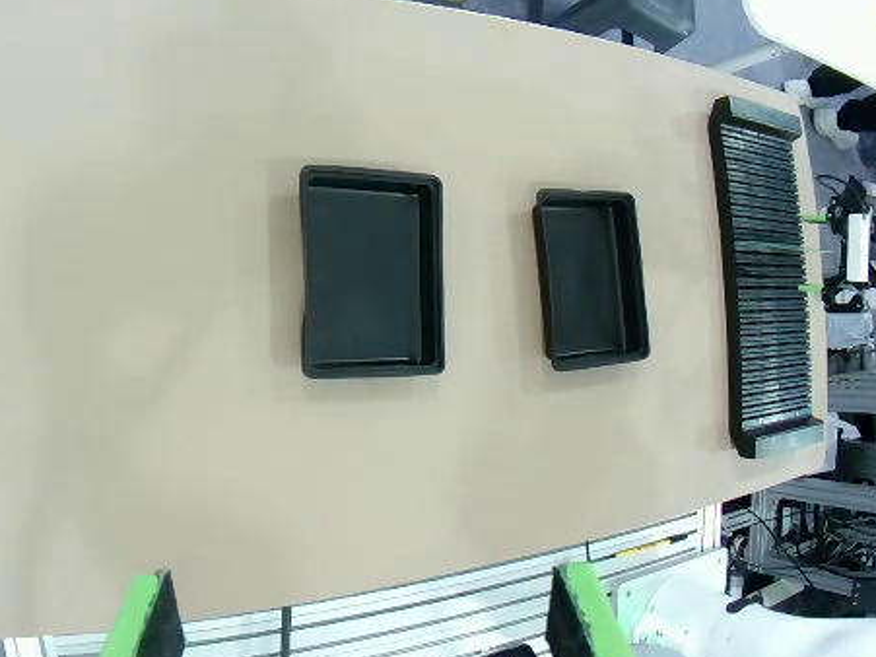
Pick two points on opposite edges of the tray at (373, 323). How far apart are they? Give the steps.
Actual size ~ 12.9 cm
Edges: (306, 272), (442, 270)
Size in the image = sqrt((442 - 306)**2 + (272 - 270)**2) = 136 px
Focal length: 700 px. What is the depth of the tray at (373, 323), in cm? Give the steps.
Distance = focal length * actual size / size in the image = 700 * 12.9 / 136 = 66.4 cm
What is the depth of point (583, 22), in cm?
152.5
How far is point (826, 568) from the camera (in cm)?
171.6
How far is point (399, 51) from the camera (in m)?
0.67
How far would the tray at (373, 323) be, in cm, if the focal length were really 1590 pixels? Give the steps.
Distance = focal length * actual size / size in the image = 1590 * 12.9 / 136 = 150.8 cm
